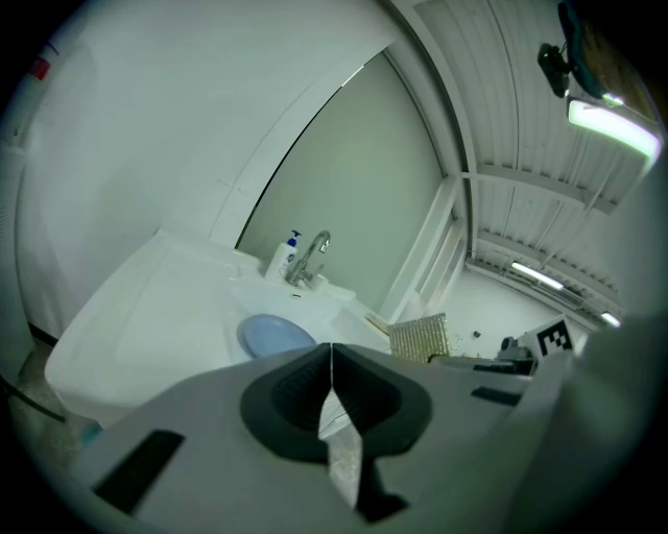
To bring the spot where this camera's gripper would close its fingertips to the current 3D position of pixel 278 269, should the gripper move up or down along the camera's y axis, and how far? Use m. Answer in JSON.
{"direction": "up", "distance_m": 0.046}

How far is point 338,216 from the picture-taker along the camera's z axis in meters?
0.91

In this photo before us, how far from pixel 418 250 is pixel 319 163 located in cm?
140.8

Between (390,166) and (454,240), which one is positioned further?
(454,240)

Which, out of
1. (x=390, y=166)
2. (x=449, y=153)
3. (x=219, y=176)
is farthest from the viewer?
(x=449, y=153)

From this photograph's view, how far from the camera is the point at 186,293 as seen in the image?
0.30 meters

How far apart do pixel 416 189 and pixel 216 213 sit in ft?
5.26

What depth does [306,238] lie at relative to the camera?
0.83 metres

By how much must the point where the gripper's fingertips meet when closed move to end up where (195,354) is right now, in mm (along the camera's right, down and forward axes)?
(-302, 133, 138)

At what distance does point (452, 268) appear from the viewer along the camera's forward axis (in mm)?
2840

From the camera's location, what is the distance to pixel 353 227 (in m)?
1.01

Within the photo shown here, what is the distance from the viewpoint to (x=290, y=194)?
2.271ft

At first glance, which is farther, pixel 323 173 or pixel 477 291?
pixel 477 291

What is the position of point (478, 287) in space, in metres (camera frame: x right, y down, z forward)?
(3.898, 0.531, 3.310)

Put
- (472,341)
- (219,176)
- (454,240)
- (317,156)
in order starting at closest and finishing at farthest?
1. (219,176)
2. (317,156)
3. (454,240)
4. (472,341)

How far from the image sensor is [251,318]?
0.45m

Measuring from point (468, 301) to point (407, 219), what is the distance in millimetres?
3754

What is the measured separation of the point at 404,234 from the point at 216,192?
149.9 centimetres

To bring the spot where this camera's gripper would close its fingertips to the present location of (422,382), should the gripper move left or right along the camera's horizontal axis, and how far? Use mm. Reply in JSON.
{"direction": "right", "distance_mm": 29}

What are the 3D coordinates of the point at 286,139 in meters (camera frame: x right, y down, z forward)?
(-0.164, -0.457, 0.456)

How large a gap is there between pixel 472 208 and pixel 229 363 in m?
3.14

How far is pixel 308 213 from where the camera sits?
2.573 feet

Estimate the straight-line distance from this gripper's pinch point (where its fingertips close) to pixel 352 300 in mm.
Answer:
869

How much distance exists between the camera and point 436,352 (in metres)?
0.17

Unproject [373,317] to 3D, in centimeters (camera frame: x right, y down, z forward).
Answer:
(21.9, 27.3, 81.8)

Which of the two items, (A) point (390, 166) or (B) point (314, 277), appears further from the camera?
(A) point (390, 166)

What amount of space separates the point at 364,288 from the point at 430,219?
116.8 centimetres
